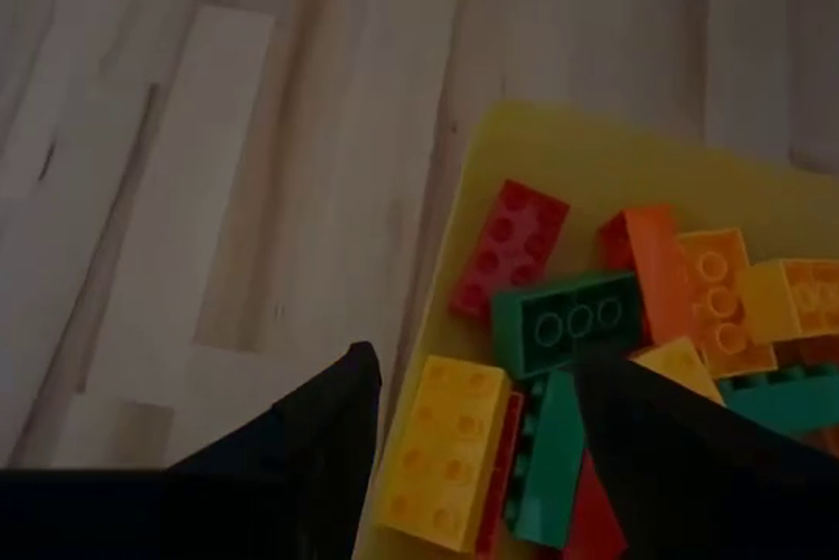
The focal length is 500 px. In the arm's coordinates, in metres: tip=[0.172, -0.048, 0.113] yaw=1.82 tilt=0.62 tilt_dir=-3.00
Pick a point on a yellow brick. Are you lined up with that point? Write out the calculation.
Yellow brick: at (449, 442)
Where the gripper would land, going straight down: (448, 393)
Offset right in the image ≈ 0.000 m
Offset up in the image ≈ -0.017 m
Image right, in the arm's axes = (cos(yaw), sin(yaw)) = (cos(1.82), sin(1.82)) = (-0.247, 0.969)
Image up, in the arm's axes = (-sin(yaw), cos(yaw)) = (-0.969, -0.247)
Move = offset right × image right + offset up × image up = 0.000 × (-0.247, 0.969) + (-0.017) × (-0.969, -0.247) = (0.016, 0.004) m
New position = tip + move = (0.172, -0.048) + (0.016, 0.004) = (0.188, -0.044) m
Length of the move = √(0.016² + 0.004²) = 0.016 m
Lined up (within 0.02 m)? 0.016 < 0.02, so yes
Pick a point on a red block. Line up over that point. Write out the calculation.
Red block: at (524, 223)
Where the gripper would land, going straight down: (448, 393)
Offset right in the image ≈ 0.035 m
Offset up in the image ≈ 0.074 m
Image right, in the arm's axes = (cos(yaw), sin(yaw)) = (cos(1.82), sin(1.82)) = (-0.247, 0.969)
Image up, in the arm's axes = (-sin(yaw), cos(yaw)) = (-0.969, -0.247)
Move = offset right × image right + offset up × image up = 0.035 × (-0.247, 0.969) + 0.074 × (-0.969, -0.247) = (-0.080, 0.016) m
New position = tip + move = (0.172, -0.048) + (-0.080, 0.016) = (0.092, -0.032) m
Length of the move = √((-0.080)² + 0.016²) = 0.082 m
Lined up to begin with (within 0.02 m)? 0.082 ≥ 0.02, so no
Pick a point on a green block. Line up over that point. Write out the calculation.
Green block: at (577, 311)
Where the gripper would land, going straight down: (448, 393)
Offset right in the image ≈ 0.054 m
Offset up in the image ≈ 0.033 m
Image right, in the arm's axes = (cos(yaw), sin(yaw)) = (cos(1.82), sin(1.82)) = (-0.247, 0.969)
Image up, in the arm's axes = (-sin(yaw), cos(yaw)) = (-0.969, -0.247)
Move = offset right × image right + offset up × image up = 0.054 × (-0.247, 0.969) + 0.033 × (-0.969, -0.247) = (-0.045, 0.044) m
New position = tip + move = (0.172, -0.048) + (-0.045, 0.044) = (0.127, -0.004) m
Length of the move = √((-0.045)² + 0.044²) = 0.063 m
Lined up to begin with (within 0.02 m)? 0.063 ≥ 0.02, so no
